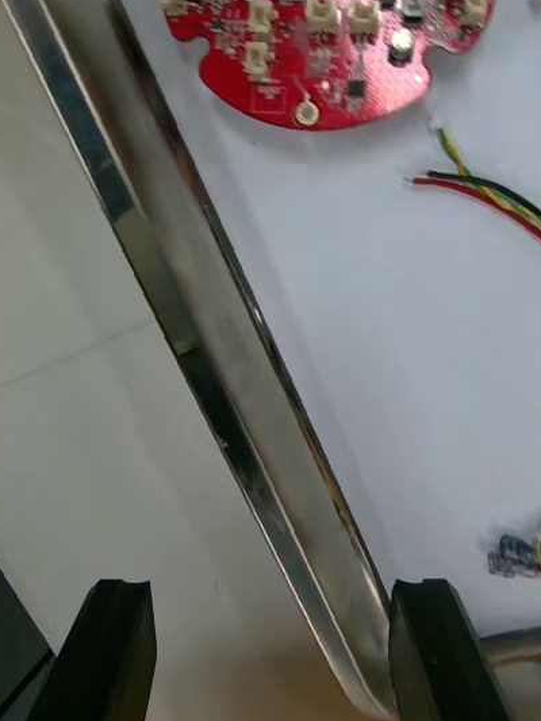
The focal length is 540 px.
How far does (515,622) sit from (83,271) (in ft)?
0.701

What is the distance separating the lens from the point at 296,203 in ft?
0.561

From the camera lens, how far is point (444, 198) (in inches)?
6.36

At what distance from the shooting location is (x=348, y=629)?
0.195 m

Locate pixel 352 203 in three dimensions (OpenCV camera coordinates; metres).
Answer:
(0.026, -0.050, 0.167)

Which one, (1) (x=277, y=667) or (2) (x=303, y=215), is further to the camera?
(1) (x=277, y=667)

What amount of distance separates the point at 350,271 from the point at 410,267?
0.063 feet

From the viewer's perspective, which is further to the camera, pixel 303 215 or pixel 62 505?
pixel 62 505

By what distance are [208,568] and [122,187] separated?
0.165 meters

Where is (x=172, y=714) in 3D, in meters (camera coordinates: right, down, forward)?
(-0.049, 0.178, 0.274)

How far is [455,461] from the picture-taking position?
0.627 feet

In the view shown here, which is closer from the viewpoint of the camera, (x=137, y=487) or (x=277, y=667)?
(x=137, y=487)

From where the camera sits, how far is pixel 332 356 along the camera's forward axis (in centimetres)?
18.7

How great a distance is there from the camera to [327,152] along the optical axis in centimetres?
16.4

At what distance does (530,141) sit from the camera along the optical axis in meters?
0.152

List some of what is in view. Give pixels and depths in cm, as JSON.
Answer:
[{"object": "tray", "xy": [184, 310], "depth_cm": 16.1}]

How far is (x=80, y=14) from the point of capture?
0.481 feet

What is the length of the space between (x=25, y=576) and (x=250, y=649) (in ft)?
0.373
